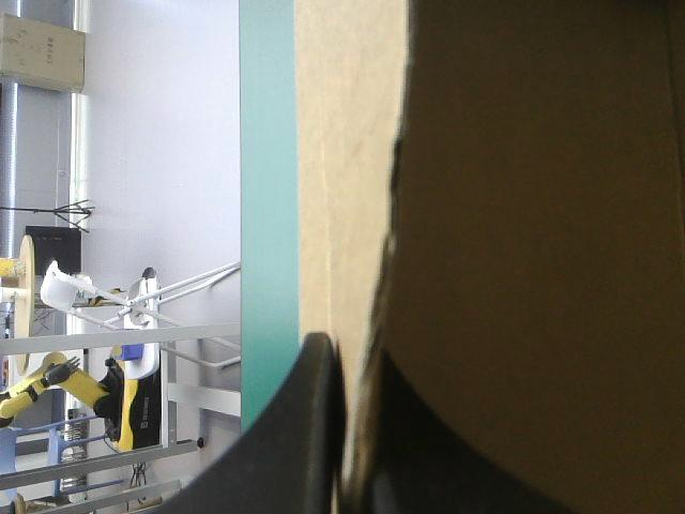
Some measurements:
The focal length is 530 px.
**Which object lies further away from the lens, the point at <57, 147> or the point at <233, 382>? Answer in JSON.**
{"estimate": "point at <57, 147>"}

**Please determine whether the point at <249, 196> is closer to the camera than the point at <31, 108>. Answer in JSON.**
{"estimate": true}

**Please report the distance between the lens and the point at <61, 300>. In feet, please. Answer in JSON.**
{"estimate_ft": 8.9}

**In this picture, how far from the camera is the point at <285, 165>? In feet, please. Answer in JSON.**
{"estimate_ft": 1.7}

**Could you work out the distance between the point at <249, 196> and the point at <57, 147>? In feet, please. Answer in JSON.**
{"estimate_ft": 19.0}

**Camera-to-point at <176, 452> range? In feet, please. Answer in JSON.**
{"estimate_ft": 10.7}

